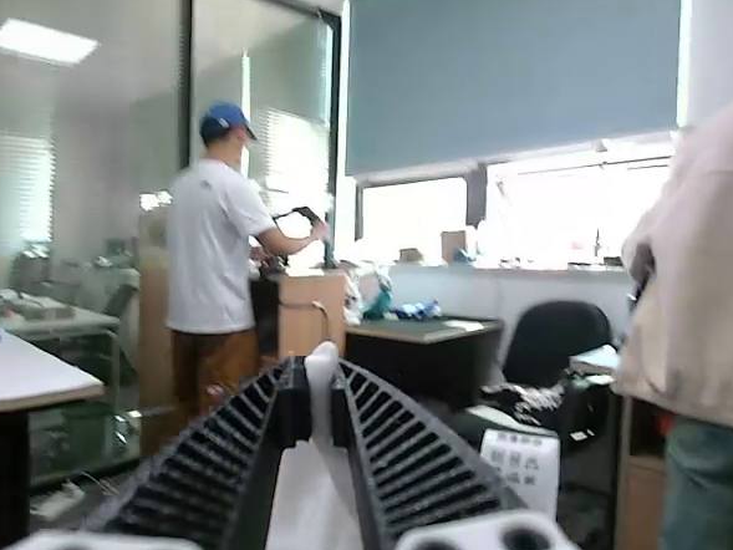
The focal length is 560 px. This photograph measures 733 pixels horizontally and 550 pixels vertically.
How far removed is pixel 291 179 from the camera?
3.024 m

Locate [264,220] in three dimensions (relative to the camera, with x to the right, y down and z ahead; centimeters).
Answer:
(-33.1, -17.5, 182.1)

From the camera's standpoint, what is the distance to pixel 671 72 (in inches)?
78.17

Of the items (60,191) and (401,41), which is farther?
(401,41)

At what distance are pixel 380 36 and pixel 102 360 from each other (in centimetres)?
207.9

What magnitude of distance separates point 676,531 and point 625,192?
1.486 metres

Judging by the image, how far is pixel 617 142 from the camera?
213.4 centimetres

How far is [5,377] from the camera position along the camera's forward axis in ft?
4.327

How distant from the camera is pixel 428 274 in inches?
111.13

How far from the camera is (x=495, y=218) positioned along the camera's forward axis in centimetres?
260.4

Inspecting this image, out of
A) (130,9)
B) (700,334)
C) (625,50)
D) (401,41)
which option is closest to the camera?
(700,334)

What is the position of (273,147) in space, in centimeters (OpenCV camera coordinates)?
(-48.7, -66.6, 293.6)

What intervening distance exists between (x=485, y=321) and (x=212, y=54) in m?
1.772

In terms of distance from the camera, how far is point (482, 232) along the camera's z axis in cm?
265.6

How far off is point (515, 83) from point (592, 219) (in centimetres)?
65.6

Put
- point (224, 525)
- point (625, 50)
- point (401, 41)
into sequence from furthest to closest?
point (401, 41) → point (625, 50) → point (224, 525)

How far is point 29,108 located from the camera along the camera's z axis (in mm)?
2084

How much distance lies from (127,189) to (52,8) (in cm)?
72.7

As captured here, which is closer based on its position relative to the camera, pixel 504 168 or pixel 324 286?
pixel 324 286

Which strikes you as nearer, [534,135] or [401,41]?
[534,135]

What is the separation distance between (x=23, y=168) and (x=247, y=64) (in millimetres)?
1180

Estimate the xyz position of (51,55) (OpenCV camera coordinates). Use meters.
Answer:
(-1.203, -0.840, 2.124)

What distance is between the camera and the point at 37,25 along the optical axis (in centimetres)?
208.8
